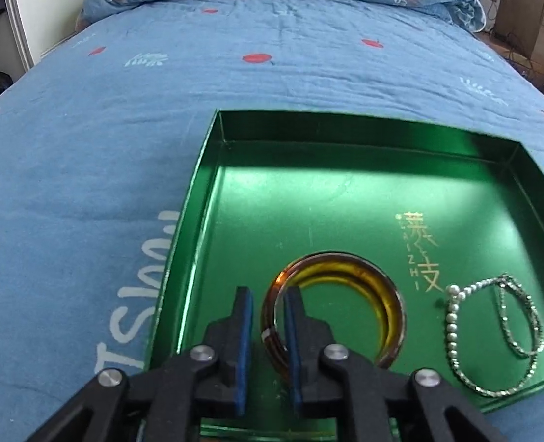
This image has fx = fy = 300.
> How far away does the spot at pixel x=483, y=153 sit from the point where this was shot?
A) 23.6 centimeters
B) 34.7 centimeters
A)
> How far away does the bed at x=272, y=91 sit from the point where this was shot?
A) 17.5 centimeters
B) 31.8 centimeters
B)
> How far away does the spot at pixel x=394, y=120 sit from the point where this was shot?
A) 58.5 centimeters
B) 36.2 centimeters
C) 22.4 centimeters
C)
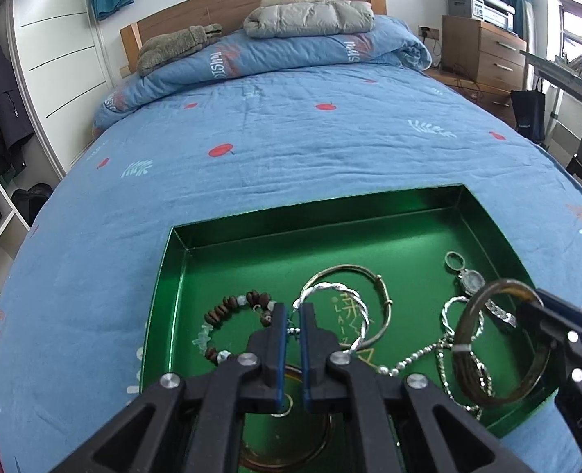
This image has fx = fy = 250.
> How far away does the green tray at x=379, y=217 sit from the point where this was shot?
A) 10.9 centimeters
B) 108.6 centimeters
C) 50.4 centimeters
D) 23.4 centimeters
D)
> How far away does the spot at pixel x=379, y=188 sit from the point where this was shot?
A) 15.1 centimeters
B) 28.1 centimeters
B)
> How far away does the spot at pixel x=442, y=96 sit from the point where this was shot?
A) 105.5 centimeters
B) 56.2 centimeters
B)
